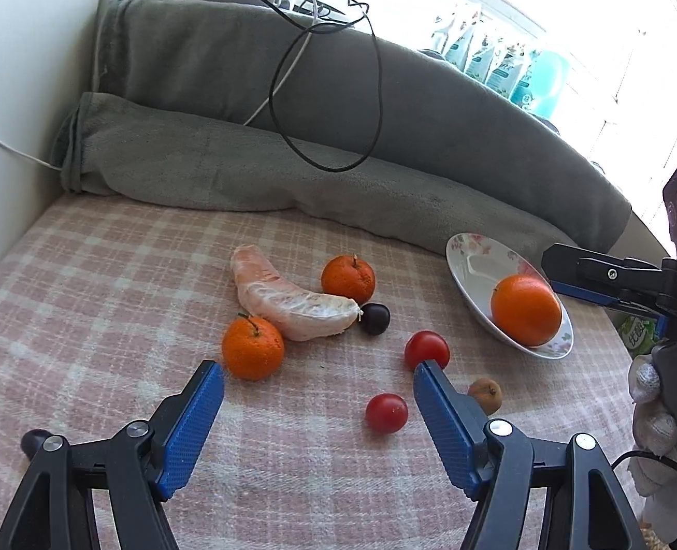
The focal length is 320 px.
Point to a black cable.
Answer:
(326, 92)

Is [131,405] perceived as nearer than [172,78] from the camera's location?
Yes

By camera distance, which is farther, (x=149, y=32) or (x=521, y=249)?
(x=521, y=249)

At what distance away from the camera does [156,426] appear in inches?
2.67

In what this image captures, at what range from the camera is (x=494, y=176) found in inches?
13.92

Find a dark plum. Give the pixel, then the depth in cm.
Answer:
(373, 318), 23.1 cm

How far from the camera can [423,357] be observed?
0.210 metres

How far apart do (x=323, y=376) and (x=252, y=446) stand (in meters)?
0.067

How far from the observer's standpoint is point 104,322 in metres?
0.163

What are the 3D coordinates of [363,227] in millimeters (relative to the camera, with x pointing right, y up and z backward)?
(26, 51, -335)

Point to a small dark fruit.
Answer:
(34, 439)

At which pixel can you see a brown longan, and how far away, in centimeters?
[486, 395], 19.7 centimeters

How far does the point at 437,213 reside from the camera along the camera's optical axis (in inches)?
12.87

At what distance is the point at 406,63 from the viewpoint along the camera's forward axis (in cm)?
26.5

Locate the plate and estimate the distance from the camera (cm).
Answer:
[468, 260], 33.8 cm

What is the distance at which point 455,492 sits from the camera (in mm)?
155

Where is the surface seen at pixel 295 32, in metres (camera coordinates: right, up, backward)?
(-0.037, 0.230, -0.236)

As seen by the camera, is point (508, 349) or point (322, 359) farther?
point (508, 349)

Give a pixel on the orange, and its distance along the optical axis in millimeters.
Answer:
(526, 309), 244 millimeters

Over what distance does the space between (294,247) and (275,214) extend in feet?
0.173

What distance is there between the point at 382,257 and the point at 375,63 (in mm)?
199

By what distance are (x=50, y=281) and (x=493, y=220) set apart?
1.495 feet

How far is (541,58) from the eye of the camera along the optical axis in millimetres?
512
